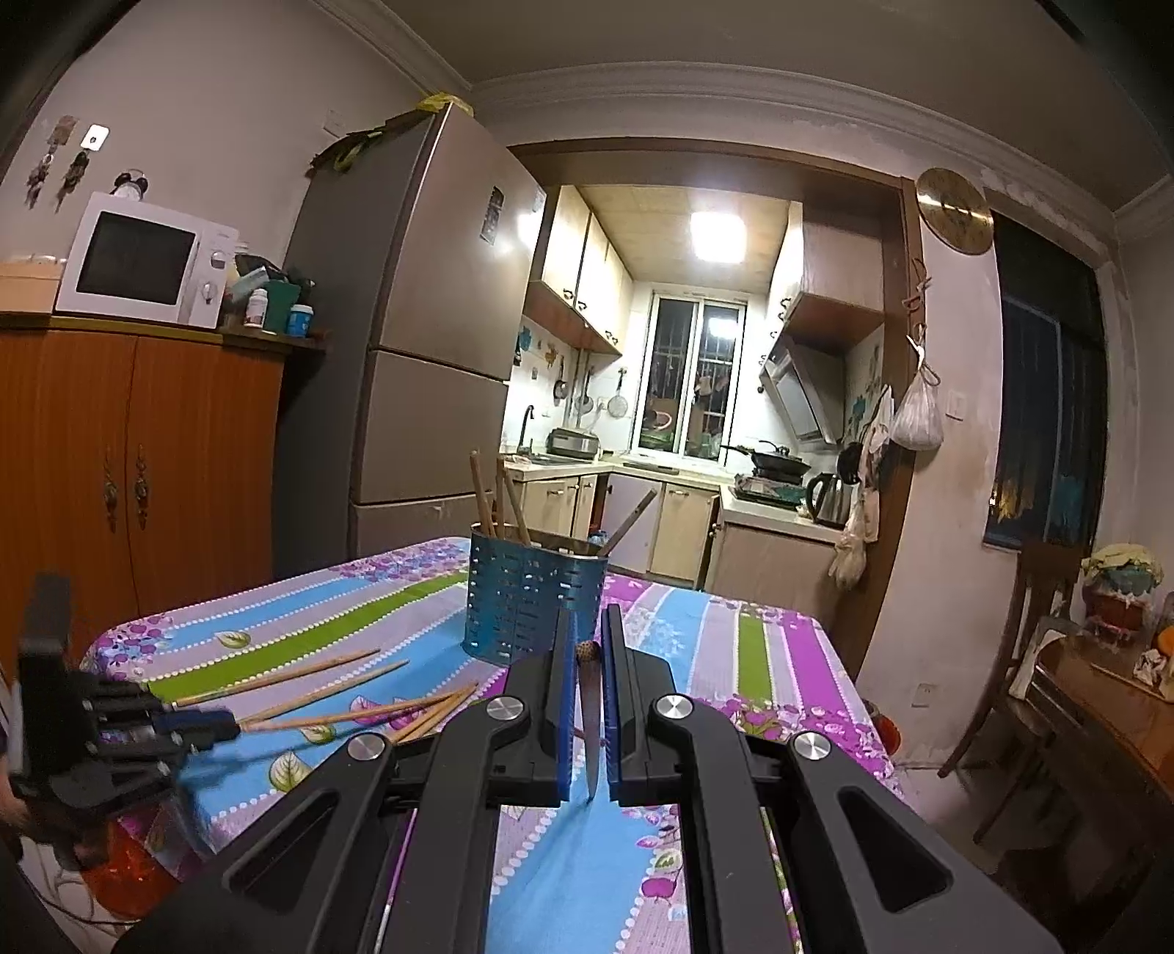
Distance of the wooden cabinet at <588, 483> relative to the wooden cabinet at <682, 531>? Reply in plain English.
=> I'd say 32.2 inches.
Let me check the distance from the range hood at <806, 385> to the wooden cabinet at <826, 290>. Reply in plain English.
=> Around 25.4 inches.
